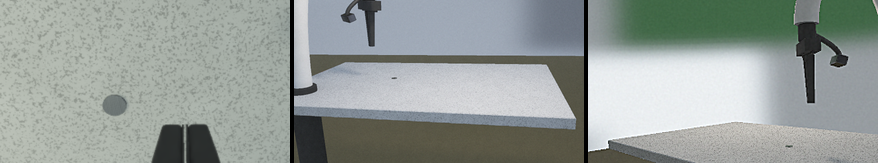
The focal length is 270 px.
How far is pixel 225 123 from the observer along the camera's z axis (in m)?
0.252

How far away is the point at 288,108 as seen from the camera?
0.240 m

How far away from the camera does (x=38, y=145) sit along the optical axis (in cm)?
27.7

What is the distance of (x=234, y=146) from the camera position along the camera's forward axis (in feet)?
0.865

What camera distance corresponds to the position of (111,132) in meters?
0.265

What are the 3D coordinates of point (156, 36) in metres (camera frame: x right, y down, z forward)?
(0.010, -0.038, 0.221)

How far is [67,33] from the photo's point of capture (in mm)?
226

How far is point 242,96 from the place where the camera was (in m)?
0.239

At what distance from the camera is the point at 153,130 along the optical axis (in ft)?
0.858

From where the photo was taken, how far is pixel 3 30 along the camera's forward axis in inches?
9.05
